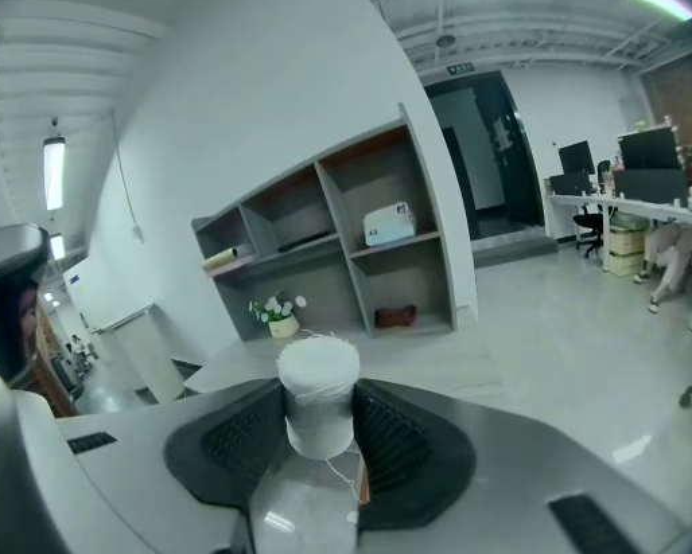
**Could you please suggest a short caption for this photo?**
Robot gripper at work in an office

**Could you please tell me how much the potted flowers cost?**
I'm sorry, but the photo doesn't show what the potted flowers cost.

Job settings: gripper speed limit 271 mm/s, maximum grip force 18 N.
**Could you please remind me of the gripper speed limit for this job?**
The gripper speed limit for this job is 271 mm/s.

**Please give distance of the point at (x=457, y=309) from the small white spool at (x=319, y=394). Give it in mm.**
It comes to 636 millimetres.

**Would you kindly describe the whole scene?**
A gripper with dark, textured fingers holds a white cylindrical object with loose threads in front of a light tabletop. Behind it, a grey shelving unit against a white wall holds a few items, with a pot of white flowers nearby. To the right are an open doorway and an office area with desks, monitors and a partly visible seated person.

